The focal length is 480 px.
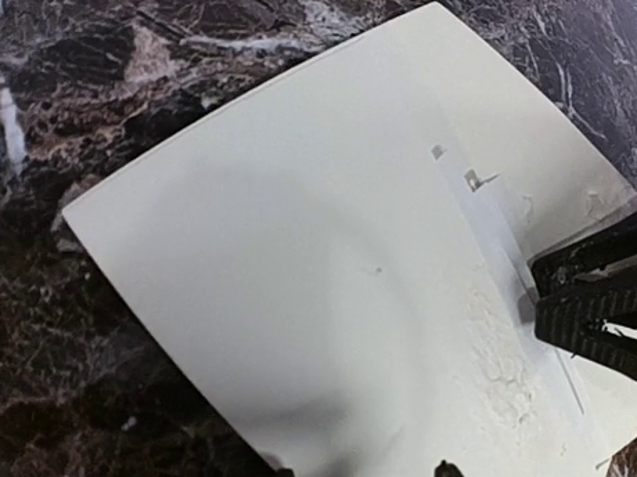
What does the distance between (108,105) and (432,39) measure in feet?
0.356

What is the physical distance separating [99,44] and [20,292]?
0.053 metres

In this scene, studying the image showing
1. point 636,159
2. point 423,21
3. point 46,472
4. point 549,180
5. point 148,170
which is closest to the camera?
point 46,472

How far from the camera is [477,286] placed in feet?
0.443

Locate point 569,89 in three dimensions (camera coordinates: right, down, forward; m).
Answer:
(0.127, -0.077, 0.210)

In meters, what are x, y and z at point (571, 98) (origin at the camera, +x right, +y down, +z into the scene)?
(0.127, -0.071, 0.210)

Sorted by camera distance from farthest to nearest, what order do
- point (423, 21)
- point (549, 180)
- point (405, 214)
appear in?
point (549, 180), point (423, 21), point (405, 214)

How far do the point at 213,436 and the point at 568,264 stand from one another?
121mm

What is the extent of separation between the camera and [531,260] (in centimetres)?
15.3

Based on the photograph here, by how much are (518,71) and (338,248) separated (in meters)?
0.130

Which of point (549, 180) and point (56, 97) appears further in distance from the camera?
point (549, 180)

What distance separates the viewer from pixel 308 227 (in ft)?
0.354

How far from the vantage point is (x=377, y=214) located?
11.9cm

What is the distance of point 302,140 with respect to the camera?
11.2 centimetres

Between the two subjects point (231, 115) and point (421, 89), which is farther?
point (421, 89)

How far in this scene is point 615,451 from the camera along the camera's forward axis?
7.22 inches

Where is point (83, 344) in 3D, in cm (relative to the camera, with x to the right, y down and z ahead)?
(-4.4, 2.0, 8.0)

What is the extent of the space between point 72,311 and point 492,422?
0.393 ft

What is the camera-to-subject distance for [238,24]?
109 millimetres

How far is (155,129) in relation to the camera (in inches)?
3.69

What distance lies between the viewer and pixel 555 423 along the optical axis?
15.1cm

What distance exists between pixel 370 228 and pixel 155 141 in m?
0.055

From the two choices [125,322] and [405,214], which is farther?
[405,214]
